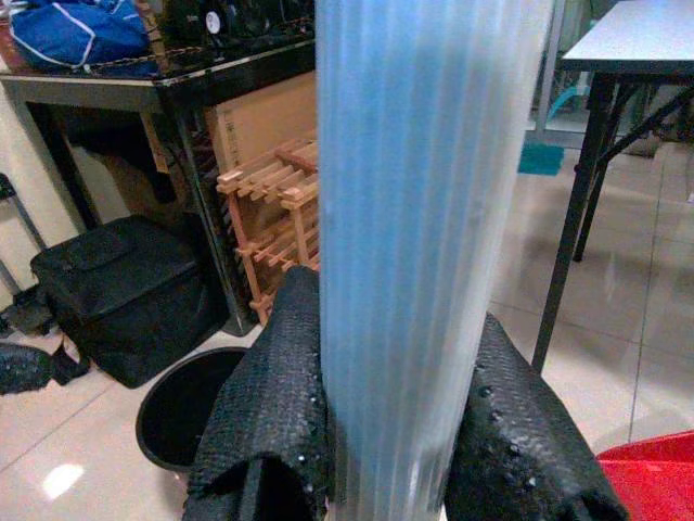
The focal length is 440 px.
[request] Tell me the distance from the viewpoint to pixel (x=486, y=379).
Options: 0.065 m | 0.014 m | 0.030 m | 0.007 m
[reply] 0.065 m
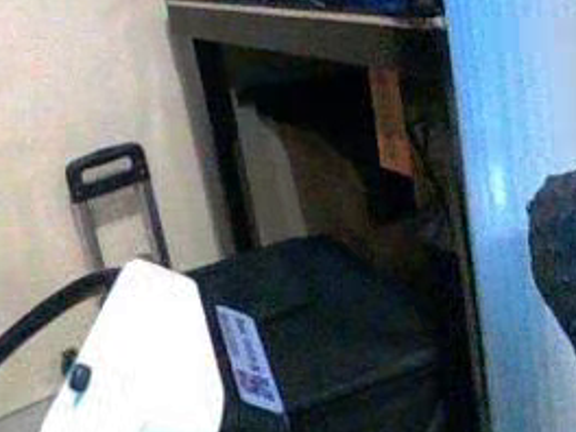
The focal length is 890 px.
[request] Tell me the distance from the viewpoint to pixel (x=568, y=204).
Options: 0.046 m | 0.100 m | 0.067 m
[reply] 0.100 m
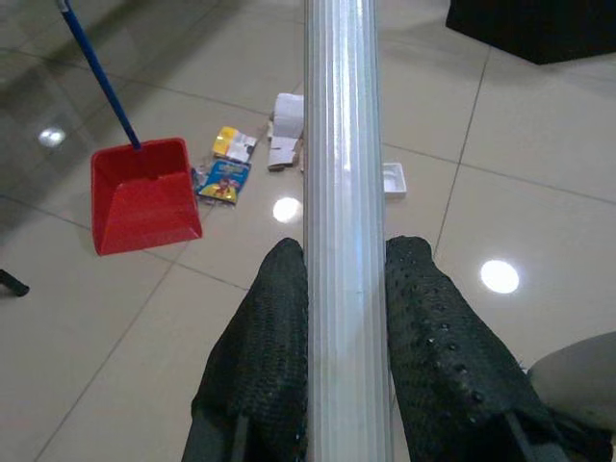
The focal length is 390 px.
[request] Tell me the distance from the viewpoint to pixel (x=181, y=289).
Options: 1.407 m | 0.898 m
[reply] 0.898 m
